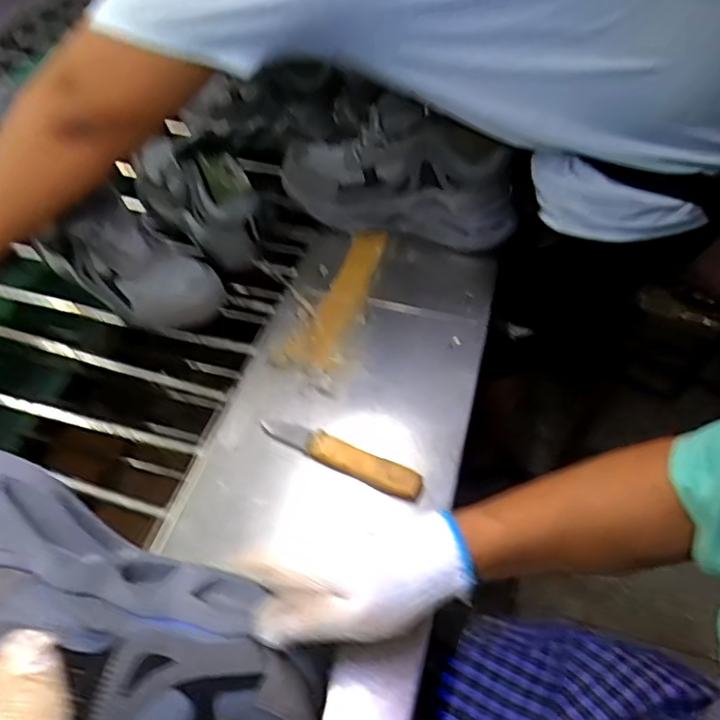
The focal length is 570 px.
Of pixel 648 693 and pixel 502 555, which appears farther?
pixel 648 693

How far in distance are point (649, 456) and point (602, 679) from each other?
0.215 m

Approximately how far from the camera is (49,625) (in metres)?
0.256

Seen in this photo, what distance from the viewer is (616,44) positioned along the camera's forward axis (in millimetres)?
474

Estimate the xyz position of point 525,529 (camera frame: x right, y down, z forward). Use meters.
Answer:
(0.117, 0.119, 0.399)

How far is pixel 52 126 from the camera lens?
1.729 ft

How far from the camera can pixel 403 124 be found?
0.656 m

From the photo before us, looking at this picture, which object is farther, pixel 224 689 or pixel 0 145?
pixel 0 145

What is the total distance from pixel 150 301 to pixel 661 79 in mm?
554

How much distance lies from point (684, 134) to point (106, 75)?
518 mm

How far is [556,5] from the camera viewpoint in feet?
1.485

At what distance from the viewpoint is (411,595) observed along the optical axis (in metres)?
0.375

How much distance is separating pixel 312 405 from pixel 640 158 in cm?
39.4

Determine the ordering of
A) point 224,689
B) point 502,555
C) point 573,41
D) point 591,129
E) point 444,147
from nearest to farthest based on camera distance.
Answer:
point 224,689
point 502,555
point 573,41
point 591,129
point 444,147

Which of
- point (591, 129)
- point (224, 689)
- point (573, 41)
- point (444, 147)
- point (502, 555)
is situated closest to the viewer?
point (224, 689)

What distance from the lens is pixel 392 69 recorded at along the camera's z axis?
526 mm

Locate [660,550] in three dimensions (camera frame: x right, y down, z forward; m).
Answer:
(0.219, 0.139, 0.413)

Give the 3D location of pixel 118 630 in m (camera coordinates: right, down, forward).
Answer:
(-0.120, 0.134, 0.280)

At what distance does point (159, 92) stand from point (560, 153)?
0.383m

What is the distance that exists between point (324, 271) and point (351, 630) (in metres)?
0.443

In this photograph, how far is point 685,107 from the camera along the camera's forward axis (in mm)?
503

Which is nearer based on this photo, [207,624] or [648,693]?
[207,624]

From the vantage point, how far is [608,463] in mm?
432
